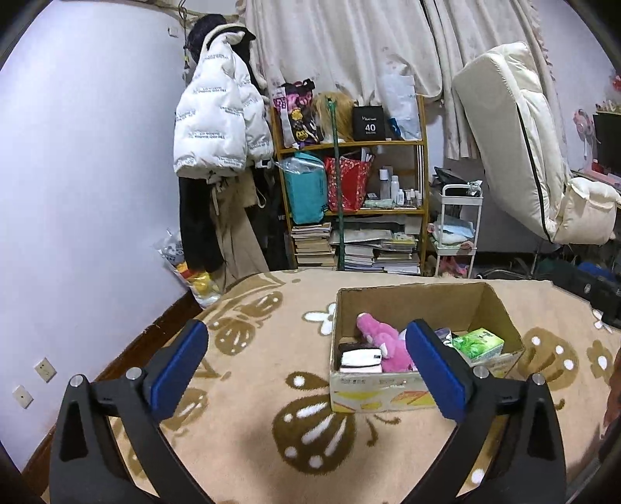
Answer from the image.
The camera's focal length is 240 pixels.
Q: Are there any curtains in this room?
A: Yes, pale curtains hang along the back wall.
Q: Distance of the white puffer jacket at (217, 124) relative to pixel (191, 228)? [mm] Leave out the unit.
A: 484
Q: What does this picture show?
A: It shows a bedroom seen from a gripper camera, with an open cardboard box of small items sitting on a flower-patterned blanket.
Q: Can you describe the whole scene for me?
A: A tan blanket with brown and white flowers fills the foreground, and an open cardboard box on it holds a pink toy, a green packet and other small things. Behind it are hanging coats, a crowded shelf, a small white cart and a cream padded chair. Dark gripper fingers with blue pads reach in from the bottom of the view.
